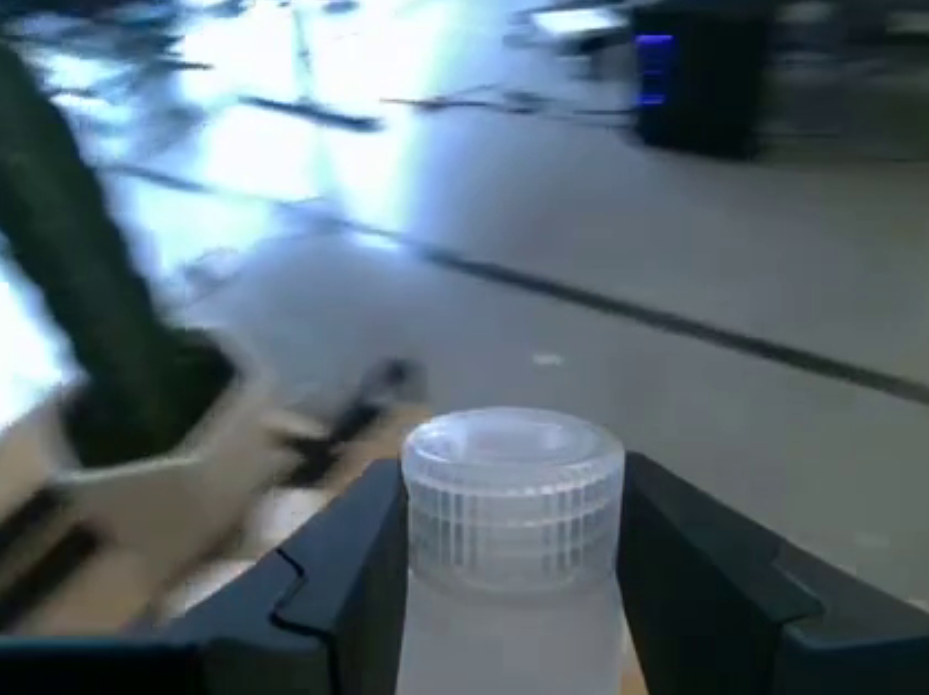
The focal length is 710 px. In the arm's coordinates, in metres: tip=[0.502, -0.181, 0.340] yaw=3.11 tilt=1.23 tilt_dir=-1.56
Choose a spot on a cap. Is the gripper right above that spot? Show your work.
Cap: pixel (510, 506)
Where the gripper would land: (514, 485)
Error right in the picture ≈ -0.001 m
Error up in the picture ≈ -0.015 m
Picture right, in the arm's axes = (cos(yaw), sin(yaw)) = (cos(3.11), sin(3.11)) = (-1.000, 0.032)
Picture up, in the arm's axes = (-sin(yaw), cos(yaw)) = (-0.032, -1.000)
Move = error right × picture right + error up × picture up = -0.001 × (-1.000, 0.032) + (-0.015) × (-0.032, -1.000) = (0.001, 0.015) m
Target = tip + move = (0.502, -0.181) + (0.001, 0.015) = (0.503, -0.166) m
Length of the move = √(0.001² + 0.015²) = 0.015 m
Lined up (within 0.02 m)? 0.015 < 0.02, so yes
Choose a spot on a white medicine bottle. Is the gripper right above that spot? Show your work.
White medicine bottle: pixel (510, 594)
Where the gripper would land: (514, 485)
Error right in the picture ≈ -0.001 m
Error up in the picture ≈ -0.020 m
Picture right, in the arm's axes = (cos(yaw), sin(yaw)) = (cos(3.11), sin(3.11)) = (-1.000, 0.032)
Picture up, in the arm's axes = (-sin(yaw), cos(yaw)) = (-0.032, -1.000)
Move = error right × picture right + error up × picture up = -0.001 × (-1.000, 0.032) + (-0.020) × (-0.032, -1.000) = (0.002, 0.020) m
Target = tip + move = (0.502, -0.181) + (0.002, 0.020) = (0.504, -0.161) m
Length of the move = √(0.002² + 0.020²) = 0.02010 m
Lined up (within 0.02 m)? 0.02010 ≥ 0.02, so no
